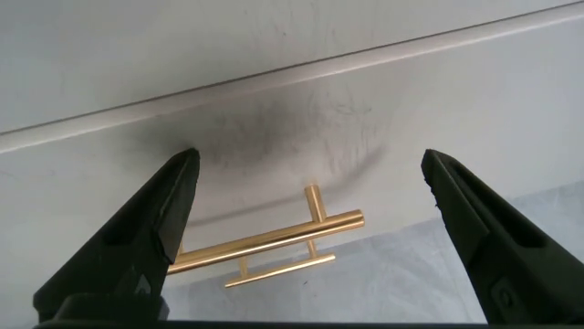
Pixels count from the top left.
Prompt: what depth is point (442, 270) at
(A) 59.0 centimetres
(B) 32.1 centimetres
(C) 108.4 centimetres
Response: A

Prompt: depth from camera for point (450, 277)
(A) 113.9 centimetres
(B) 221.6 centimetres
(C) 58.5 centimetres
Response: C

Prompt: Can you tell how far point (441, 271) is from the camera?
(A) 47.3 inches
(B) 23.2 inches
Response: B

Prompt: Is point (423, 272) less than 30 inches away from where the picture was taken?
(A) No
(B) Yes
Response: B

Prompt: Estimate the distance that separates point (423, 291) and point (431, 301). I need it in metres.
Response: 0.020 metres

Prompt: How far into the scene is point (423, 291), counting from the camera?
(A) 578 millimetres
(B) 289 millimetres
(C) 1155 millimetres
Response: A

